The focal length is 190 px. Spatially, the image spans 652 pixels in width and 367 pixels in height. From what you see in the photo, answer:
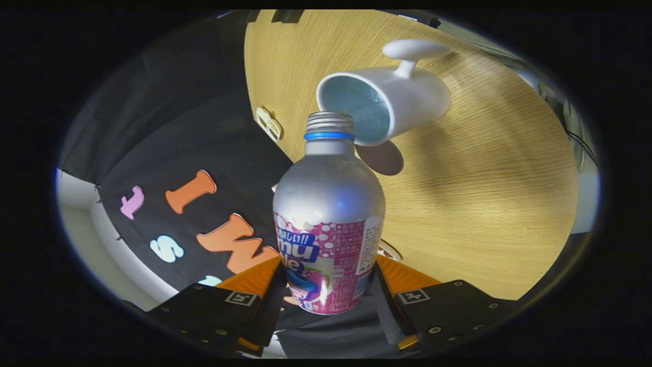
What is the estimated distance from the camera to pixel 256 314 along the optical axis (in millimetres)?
60

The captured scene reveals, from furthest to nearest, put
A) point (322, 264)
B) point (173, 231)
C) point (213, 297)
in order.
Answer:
1. point (173, 231)
2. point (322, 264)
3. point (213, 297)

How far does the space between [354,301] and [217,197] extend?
67.1 cm

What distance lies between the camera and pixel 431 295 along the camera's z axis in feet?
0.213

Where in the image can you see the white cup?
(391, 101)

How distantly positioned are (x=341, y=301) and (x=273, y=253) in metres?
0.670

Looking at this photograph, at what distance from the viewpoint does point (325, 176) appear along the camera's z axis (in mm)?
92

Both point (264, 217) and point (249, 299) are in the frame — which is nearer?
point (249, 299)

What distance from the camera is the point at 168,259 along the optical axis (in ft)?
1.735

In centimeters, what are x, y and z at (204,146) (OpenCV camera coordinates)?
(-46.8, -16.9, 60.6)

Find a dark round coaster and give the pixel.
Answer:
(382, 158)

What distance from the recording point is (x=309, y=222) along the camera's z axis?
0.088 metres

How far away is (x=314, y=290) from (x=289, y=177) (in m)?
0.084

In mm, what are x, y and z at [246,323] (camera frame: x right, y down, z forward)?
(-32, 65, 49)

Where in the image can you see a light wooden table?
[494,207]

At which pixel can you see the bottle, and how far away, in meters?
[327, 218], 0.087 meters

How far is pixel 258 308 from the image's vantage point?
6.5cm

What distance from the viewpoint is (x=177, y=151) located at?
564mm

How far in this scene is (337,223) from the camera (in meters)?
0.088

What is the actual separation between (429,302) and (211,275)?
33.47 inches

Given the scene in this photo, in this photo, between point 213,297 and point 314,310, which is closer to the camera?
point 213,297
